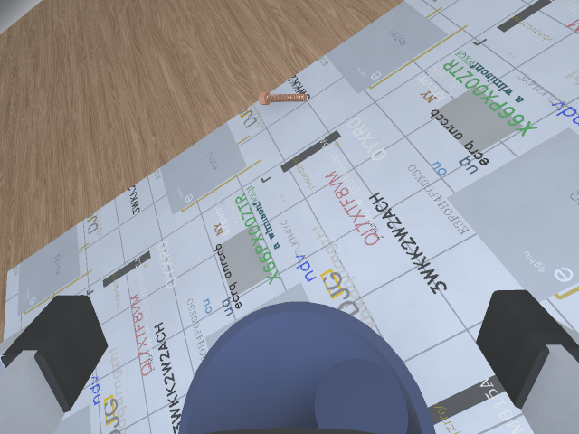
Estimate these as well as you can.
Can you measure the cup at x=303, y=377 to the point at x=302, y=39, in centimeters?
About 179.3 centimeters
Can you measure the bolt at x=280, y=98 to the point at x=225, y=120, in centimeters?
About 147.7 centimeters
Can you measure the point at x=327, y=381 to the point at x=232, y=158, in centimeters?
About 17.4 centimeters
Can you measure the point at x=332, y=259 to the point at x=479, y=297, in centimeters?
About 7.8 centimeters
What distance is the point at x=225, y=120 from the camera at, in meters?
About 1.657 meters
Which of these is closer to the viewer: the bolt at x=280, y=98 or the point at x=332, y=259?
The point at x=332, y=259
